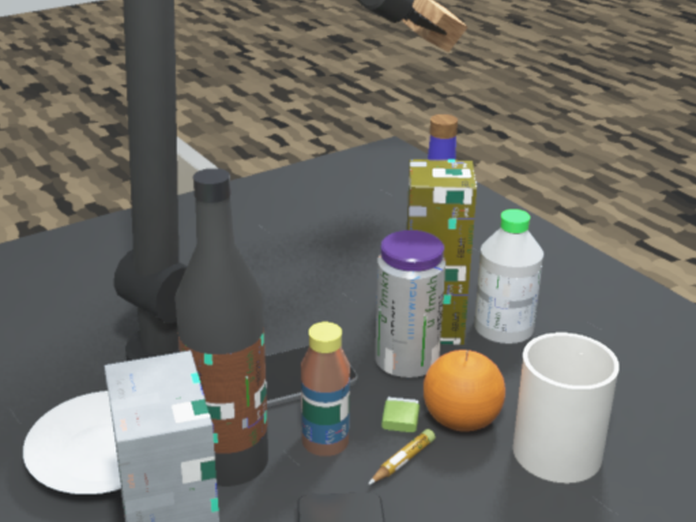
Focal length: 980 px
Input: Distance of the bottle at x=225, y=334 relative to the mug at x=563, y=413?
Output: Best guess: 31.0 centimetres.
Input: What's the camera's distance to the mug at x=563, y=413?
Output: Roughly 88.2 centimetres from the viewpoint.
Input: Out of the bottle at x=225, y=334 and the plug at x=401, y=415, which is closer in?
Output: The nearer one is the bottle.
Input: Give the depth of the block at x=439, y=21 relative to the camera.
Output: 120.8 centimetres from the camera.
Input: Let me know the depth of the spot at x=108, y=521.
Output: It's roughly 86.9 centimetres from the lens.
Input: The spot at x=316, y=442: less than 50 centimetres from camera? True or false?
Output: False
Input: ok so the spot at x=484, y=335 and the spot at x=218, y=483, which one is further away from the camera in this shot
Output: The spot at x=484, y=335, by depth.
